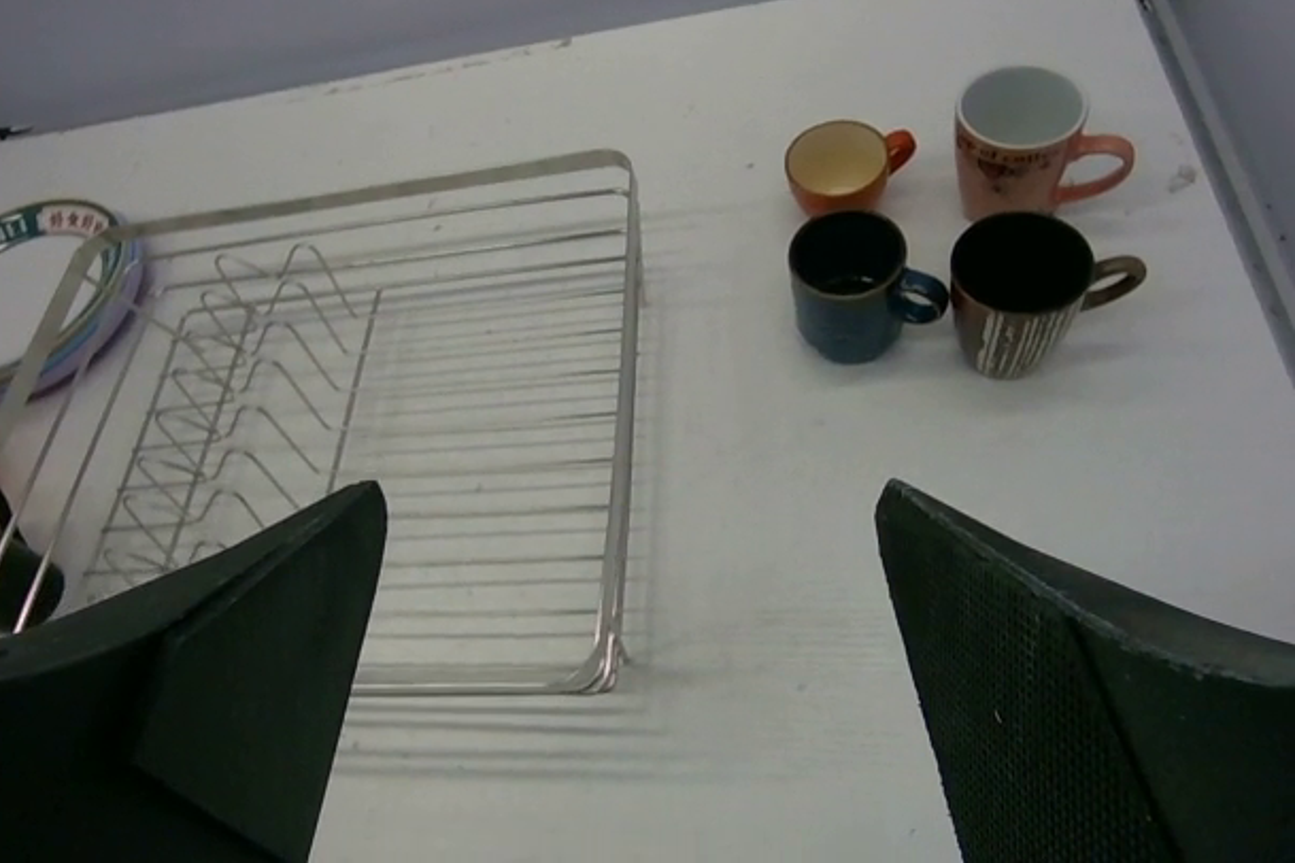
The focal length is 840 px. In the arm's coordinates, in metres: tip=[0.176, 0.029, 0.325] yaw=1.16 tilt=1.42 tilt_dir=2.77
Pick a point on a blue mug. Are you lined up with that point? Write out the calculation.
Blue mug: at (866, 288)
Spot straight below the gripper: (793, 722)
Error right in the image ≈ 0.066 m
Error up in the image ≈ 0.228 m
Image right, in the arm's axes = (cos(yaw), sin(yaw)) = (cos(1.16), sin(1.16)) = (0.399, 0.917)
Image up, in the arm's axes = (-sin(yaw), cos(yaw)) = (-0.917, 0.399)
Move = error right × image right + error up × image up = 0.066 × (0.399, 0.917) + 0.228 × (-0.917, 0.399) = (-0.183, 0.151) m
Goal = tip + move = (0.176, 0.029) + (-0.183, 0.151) = (-0.007, 0.180) m
Length of the move = √((-0.183)² + 0.151²) = 0.237 m
Lined up (within 0.02 m)? 0.237 ≥ 0.02, so no
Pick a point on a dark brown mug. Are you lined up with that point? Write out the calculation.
Dark brown mug: at (1023, 268)
Spot straight below the gripper: (793, 722)
Error right in the image ≈ 0.150 m
Error up in the image ≈ 0.219 m
Image right, in the arm's axes = (cos(yaw), sin(yaw)) = (cos(1.16), sin(1.16)) = (0.399, 0.917)
Image up, in the arm's axes = (-sin(yaw), cos(yaw)) = (-0.917, 0.399)
Move = error right × image right + error up × image up = 0.150 × (0.399, 0.917) + 0.219 × (-0.917, 0.399) = (-0.141, 0.225) m
Goal = tip + move = (0.176, 0.029) + (-0.141, 0.225) = (0.035, 0.254) m
Length of the move = √((-0.141)² + 0.225²) = 0.266 m
Lined up (within 0.02 m)? 0.266 ≥ 0.02, so no
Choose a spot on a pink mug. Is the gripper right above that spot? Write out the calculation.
Pink mug: at (1023, 113)
Spot straight below the gripper: (793, 722)
Error right in the image ≈ 0.169 m
Error up in the image ≈ 0.316 m
Image right, in the arm's axes = (cos(yaw), sin(yaw)) = (cos(1.16), sin(1.16)) = (0.399, 0.917)
Image up, in the arm's axes = (-sin(yaw), cos(yaw)) = (-0.917, 0.399)
Move = error right × image right + error up × image up = 0.169 × (0.399, 0.917) + 0.316 × (-0.917, 0.399) = (-0.222, 0.281) m
Goal = tip + move = (0.176, 0.029) + (-0.222, 0.281) = (-0.046, 0.310) m
Length of the move = √((-0.222)² + 0.281²) = 0.358 m
Lined up (within 0.02 m)? 0.358 ≥ 0.02, so no
